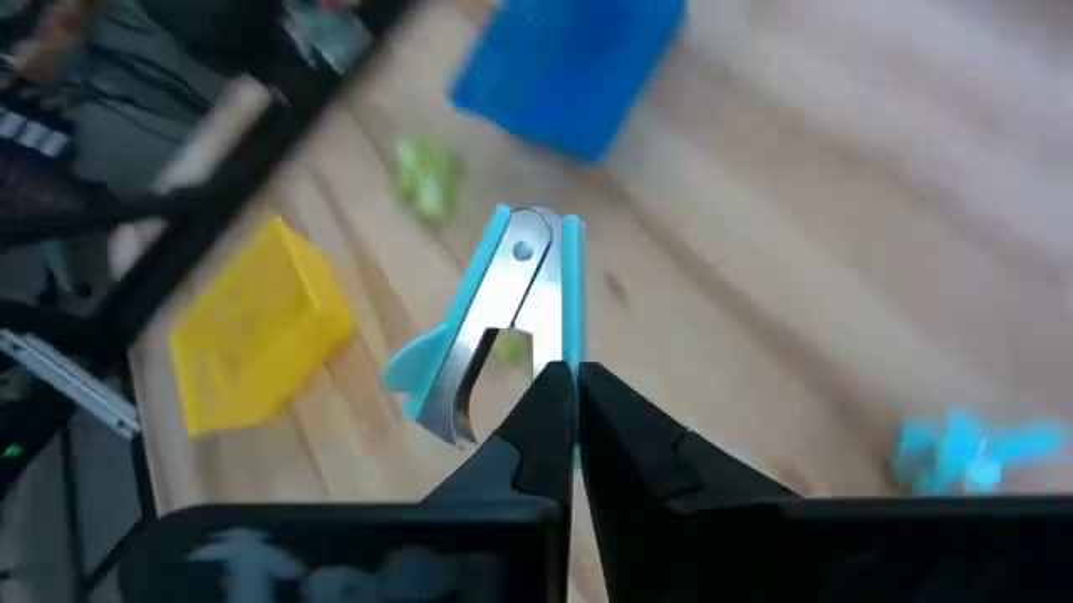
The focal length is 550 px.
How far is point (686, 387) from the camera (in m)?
0.310
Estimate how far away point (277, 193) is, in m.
0.551
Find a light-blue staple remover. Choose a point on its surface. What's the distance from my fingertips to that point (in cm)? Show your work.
Where the fingertips would meet: pixel (586, 393), depth ≈ 10.9 cm
Light-blue staple remover: pixel (520, 293), depth ≈ 12.4 cm
Ahead = object depth - fingertip depth = 12.4 - 10.9 = 1.5 cm
Right of the fingertips ≈ -1.3 cm
Down from the fingertips ≈ -2.0 cm
Straight-line distance = sqrt(ahead^2 + right^2 + down^2) = sqrt(1.5^2 + (-1.3)^2 + (-2.0)^2) = 2.8 cm
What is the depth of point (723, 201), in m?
0.325
